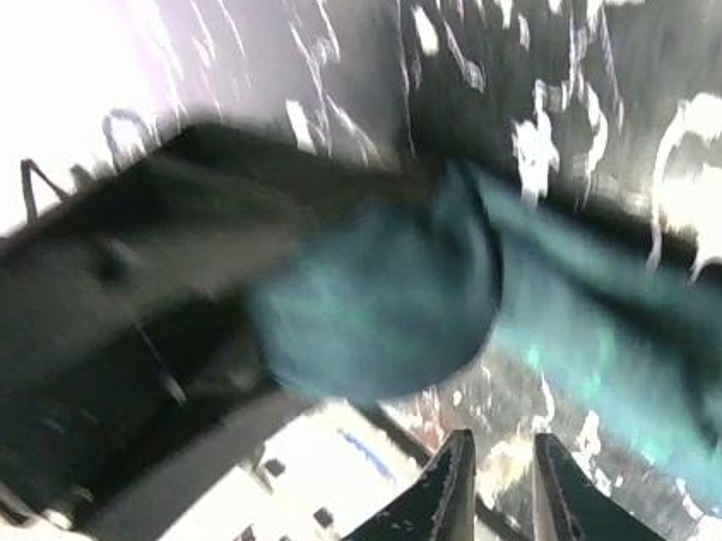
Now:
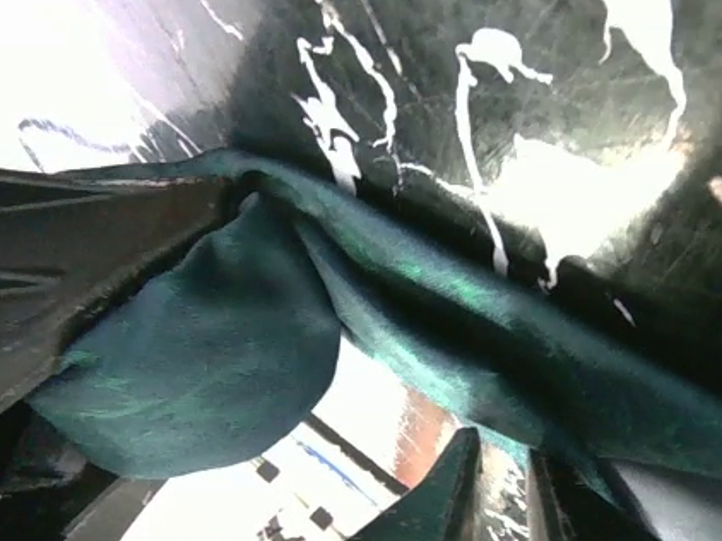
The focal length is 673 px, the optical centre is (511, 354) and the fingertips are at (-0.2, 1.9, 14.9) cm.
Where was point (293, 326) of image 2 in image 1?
[459, 296]
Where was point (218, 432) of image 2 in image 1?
[376, 358]
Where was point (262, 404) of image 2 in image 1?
[417, 345]
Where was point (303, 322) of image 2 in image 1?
[467, 290]
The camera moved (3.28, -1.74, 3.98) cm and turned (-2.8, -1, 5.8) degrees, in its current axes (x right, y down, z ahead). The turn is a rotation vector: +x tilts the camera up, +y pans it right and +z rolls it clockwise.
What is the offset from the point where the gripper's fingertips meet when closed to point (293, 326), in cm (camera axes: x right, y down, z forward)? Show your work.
Match in image 1: (459, 296)
Lens distortion: small
Corrected for the turn = (459, 296) rotated by (2.8, 1, -5.8) degrees = (463, 268)
Disparity in x = 463 − 293 = 170 px
Pixels from centre = 463 − 511 = -48 px
Depth = (focal length × move right − pixels from centre × move ahead) ÷ disparity = (673 × 3.28 − (-48) × 3.98) ÷ 170 = (2207.44 − (-191.04)) ÷ 170 = 2398.48 ÷ 170 = 14.1 cm
Right of the camera = (x − centre x) × depth ÷ focal length = (293 − 511) × 14.1 ÷ 673 = -4.6 cm
Down from the camera = (y − centre y) × depth ÷ focal length = (326 − 354) × 14.1 ÷ 673 = -0.6 cm
Offset = (right, down, depth) − fingertips = (-4.6, -0.6, 14.1) − (-0.2, 1.9, 14.9) = (-4.4, -2.5, -0.8) cm
Would the fingertips close on that exact spot? no
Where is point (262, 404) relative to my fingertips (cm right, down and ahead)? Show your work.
Match in image 1: (417, 345)
Lens distortion: small
Corrected for the turn = (417, 345) rotated by (2.8, 1, -5.8) degrees = (427, 321)
Disparity in x = 427 − 262 = 165 px
Pixels from centre = 427 − 511 = -84 px
Depth = (focal length × move right − pixels from centre × move ahead) ÷ disparity = (673 × 3.28 − (-84) × 3.98) ÷ 165 = (2207.44 − (-334.32)) ÷ 165 = 2541.76 ÷ 165 = 15.4 cm
Right of the camera = (x − centre x) × depth ÷ focal length = (262 − 511) × 15.4 ÷ 673 = -5.7 cm
Down from the camera = (y − centre y) × depth ÷ focal length = (404 − 354) × 15.4 ÷ 673 = 1.1 cm
Offset = (right, down, depth) − fingertips = (-5.7, 1.1, 15.4) − (-0.2, 1.9, 14.9) = (-5.5, -0.8, 0.5) cm
Would the fingertips close on that exact spot? no
